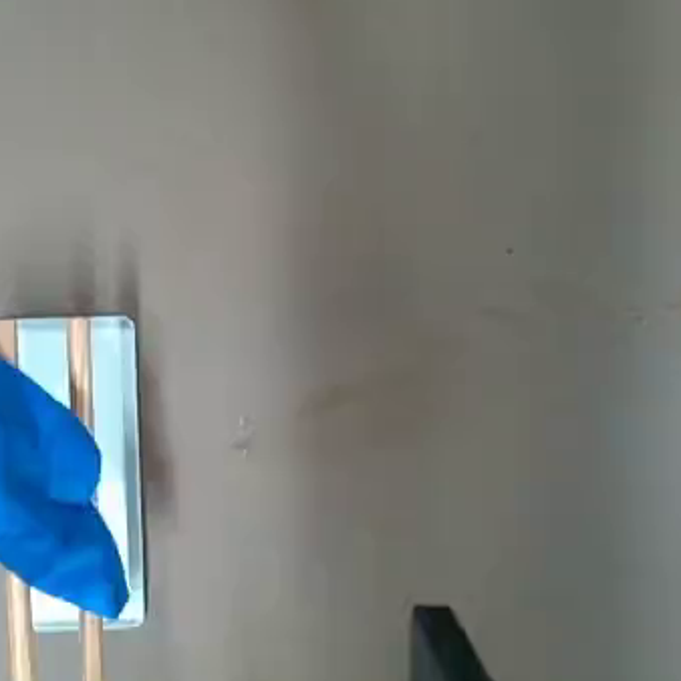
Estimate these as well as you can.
how far do the fingers have to go forward to get to the small bright blue soft rag
Report lengths in inches. Roughly is fine. Use a full sentence. -> Along the gripper's pointing direction, the small bright blue soft rag lies ahead of the fingertips by 10 in.
To get my fingers lined up with the small bright blue soft rag, which way and how far do I move sideways (inches)? Roughly is fine. Use a full sentence. -> Relative to the jaws, the side-to-side position of the small bright blue soft rag is 5 in left.
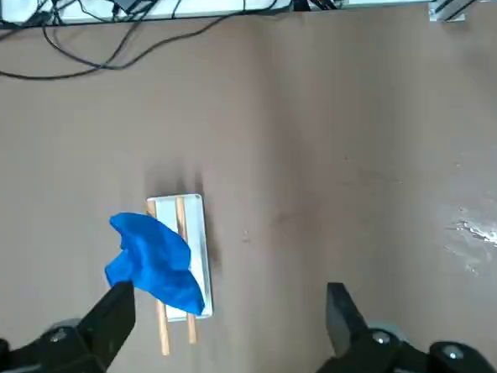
how far do the fingers have to go forward to get to the small bright blue soft rag
Report lengths in inches. Roughly is fine. Use a full sentence. -> Along the gripper's pointing direction, the small bright blue soft rag lies ahead of the fingertips by 11 in.
To get my fingers lined up with the small bright blue soft rag, which way and how far do I move sideways (inches)? Roughly is fine. Use a full sentence. -> Relative to the jaws, the side-to-side position of the small bright blue soft rag is 5 in left.
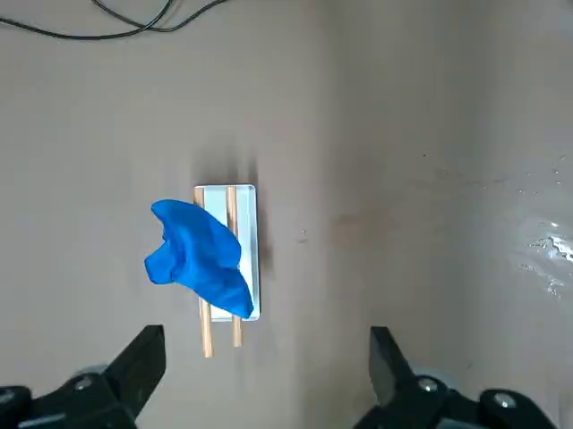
how far do the fingers have to go forward to get to the small bright blue soft rag
Report lengths in inches. Roughly is fine. Use a full sentence. -> Along the gripper's pointing direction, the small bright blue soft rag lies ahead of the fingertips by 11 in.
To get my fingers lined up with the small bright blue soft rag, which way and how far do I move sideways (inches)? Roughly is fine. Use a full sentence. -> Relative to the jaws, the side-to-side position of the small bright blue soft rag is 4 in left.
